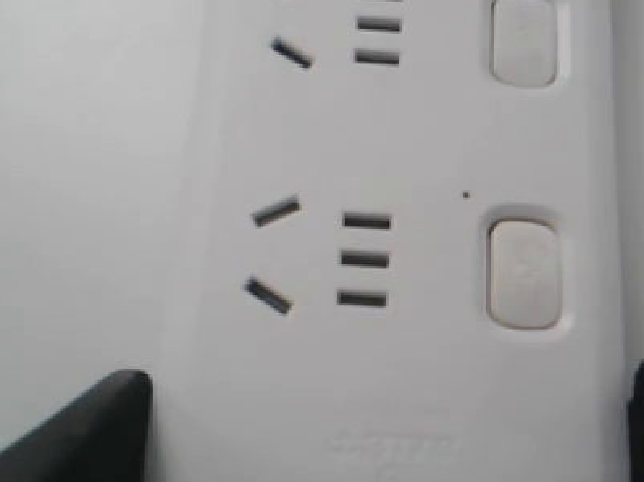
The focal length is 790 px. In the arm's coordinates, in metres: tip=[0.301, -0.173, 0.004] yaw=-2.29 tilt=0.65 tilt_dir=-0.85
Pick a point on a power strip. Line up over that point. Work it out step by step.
Power strip: at (386, 297)
Where the gripper would land: (394, 456)
Gap right in the picture ≈ -0.003 m
Gap up in the picture ≈ 0.023 m
Picture right, in the arm's axes = (cos(yaw), sin(yaw)) = (cos(-2.29), sin(-2.29)) = (-0.659, -0.752)
Picture up, in the arm's axes = (-sin(yaw), cos(yaw)) = (0.752, -0.659)
Move = gap right * picture right + gap up * picture up = -0.003 * (-0.659, -0.752) + 0.023 * (0.752, -0.659) = (0.019, -0.013) m
Goal = tip + move = (0.301, -0.173) + (0.019, -0.013) = (0.320, -0.186) m
Length of the move = sqrt(0.019^2 + (-0.013)^2) = 0.023 m
Lined up already (within 0.02 m)? 0.023 >= 0.02, so no
